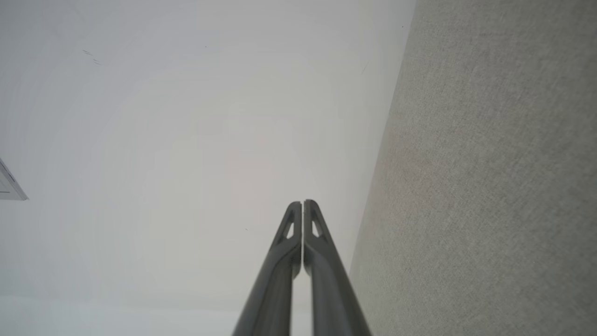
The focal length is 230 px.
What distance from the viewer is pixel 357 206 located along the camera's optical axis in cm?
71.0

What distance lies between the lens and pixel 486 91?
0.168 meters

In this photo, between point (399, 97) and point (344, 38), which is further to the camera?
point (344, 38)

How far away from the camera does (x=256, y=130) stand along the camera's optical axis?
0.584 metres

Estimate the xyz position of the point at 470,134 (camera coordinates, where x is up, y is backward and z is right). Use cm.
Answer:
(2.6, -18.3, 14.0)

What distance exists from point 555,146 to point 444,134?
98mm

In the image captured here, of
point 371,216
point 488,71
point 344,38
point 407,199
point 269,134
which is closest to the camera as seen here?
point 488,71

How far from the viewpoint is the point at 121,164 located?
568 millimetres

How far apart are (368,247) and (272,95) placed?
0.394 meters

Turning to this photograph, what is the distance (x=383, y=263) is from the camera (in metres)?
0.342

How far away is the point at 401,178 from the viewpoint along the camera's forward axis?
30.1 cm

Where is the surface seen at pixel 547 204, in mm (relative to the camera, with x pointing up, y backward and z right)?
(-22, -124, 142)

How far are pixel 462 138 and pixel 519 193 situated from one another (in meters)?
0.065

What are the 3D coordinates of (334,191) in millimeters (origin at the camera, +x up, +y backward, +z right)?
(-75, -685, 111)

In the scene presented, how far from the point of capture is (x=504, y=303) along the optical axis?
149 mm

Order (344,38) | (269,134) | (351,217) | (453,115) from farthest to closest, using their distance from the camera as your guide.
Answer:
(351,217)
(269,134)
(344,38)
(453,115)

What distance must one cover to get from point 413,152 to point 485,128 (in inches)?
4.13

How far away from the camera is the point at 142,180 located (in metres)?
0.586

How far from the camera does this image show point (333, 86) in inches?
21.52

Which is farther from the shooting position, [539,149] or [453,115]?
[453,115]

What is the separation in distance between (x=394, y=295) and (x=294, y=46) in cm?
50.0

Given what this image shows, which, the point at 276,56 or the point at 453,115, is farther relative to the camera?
the point at 276,56

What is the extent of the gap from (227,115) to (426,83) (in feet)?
1.402
